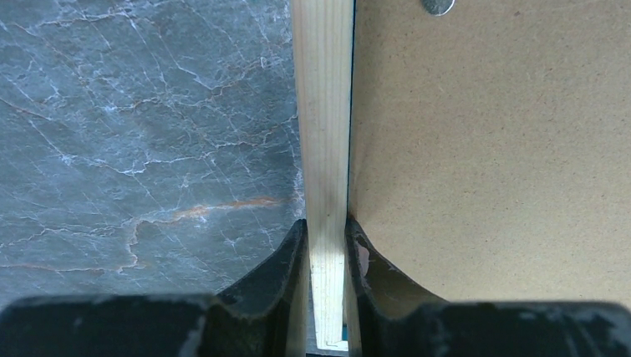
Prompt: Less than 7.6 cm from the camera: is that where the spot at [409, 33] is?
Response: no

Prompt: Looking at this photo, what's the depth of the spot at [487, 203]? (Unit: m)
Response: 0.14

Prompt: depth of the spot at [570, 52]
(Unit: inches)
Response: 4

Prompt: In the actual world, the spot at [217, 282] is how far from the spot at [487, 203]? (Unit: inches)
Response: 6

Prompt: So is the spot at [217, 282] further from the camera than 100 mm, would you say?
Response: yes

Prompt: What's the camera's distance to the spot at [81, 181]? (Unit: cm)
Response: 16

